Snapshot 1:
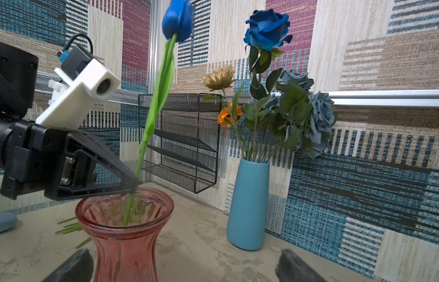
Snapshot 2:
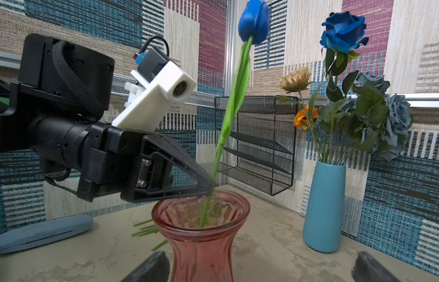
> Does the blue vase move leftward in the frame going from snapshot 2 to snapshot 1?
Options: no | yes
yes
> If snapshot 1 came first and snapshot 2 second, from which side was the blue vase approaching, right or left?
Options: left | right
left
